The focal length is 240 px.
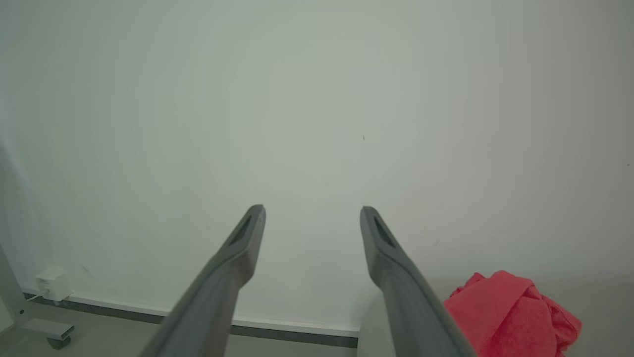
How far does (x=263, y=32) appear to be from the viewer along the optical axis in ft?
1.61

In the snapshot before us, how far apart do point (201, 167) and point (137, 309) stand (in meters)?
0.56

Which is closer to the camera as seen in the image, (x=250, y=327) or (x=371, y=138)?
(x=371, y=138)

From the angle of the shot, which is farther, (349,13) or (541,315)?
(349,13)

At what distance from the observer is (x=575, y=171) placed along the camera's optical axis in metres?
0.48

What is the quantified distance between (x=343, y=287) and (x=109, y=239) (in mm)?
715

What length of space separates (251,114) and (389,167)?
33.2 centimetres

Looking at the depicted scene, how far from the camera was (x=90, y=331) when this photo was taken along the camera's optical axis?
75.1cm

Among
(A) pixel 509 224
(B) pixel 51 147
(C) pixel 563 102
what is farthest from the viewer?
(B) pixel 51 147

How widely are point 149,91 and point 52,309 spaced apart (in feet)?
2.98

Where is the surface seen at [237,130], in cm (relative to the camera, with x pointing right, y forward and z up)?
(-18.2, 56.2, 15.8)

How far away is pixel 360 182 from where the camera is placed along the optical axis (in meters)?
0.56

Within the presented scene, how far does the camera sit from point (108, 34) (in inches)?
21.01

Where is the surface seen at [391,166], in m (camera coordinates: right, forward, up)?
(0.169, 0.536, 0.071)

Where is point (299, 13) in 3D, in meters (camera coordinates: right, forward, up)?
(-0.031, 0.470, 0.366)

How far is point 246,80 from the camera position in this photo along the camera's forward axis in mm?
525

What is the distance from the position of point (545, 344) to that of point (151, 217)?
2.709 ft

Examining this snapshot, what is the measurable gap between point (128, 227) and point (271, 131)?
1.720 ft

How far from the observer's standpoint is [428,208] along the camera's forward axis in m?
0.55

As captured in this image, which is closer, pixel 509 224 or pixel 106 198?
pixel 509 224

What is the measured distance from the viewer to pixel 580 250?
0.53 m

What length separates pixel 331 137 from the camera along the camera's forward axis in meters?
0.54

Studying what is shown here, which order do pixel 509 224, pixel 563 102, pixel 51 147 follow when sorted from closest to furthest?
pixel 563 102 < pixel 509 224 < pixel 51 147
